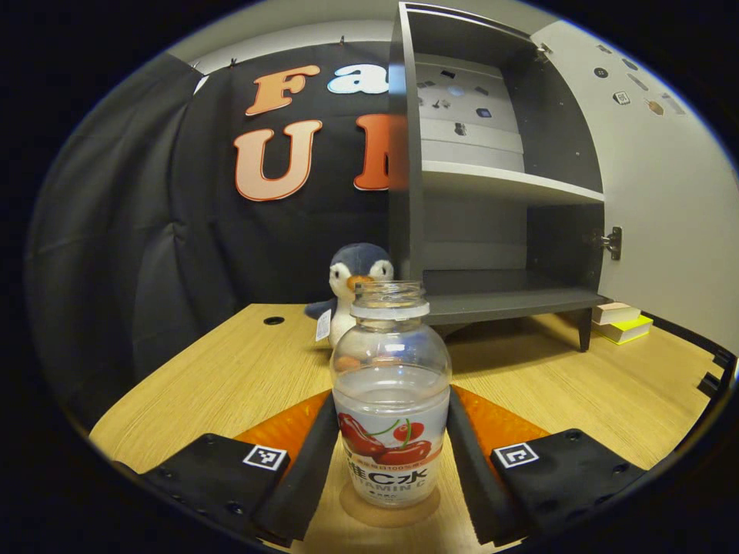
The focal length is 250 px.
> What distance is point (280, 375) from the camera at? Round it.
roughly 0.37 meters
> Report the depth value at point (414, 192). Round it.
roughly 0.26 meters
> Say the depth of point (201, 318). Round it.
roughly 0.73 meters
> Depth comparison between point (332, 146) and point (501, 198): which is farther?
point (332, 146)
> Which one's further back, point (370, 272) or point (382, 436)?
point (370, 272)
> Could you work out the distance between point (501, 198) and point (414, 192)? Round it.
roughly 0.31 meters
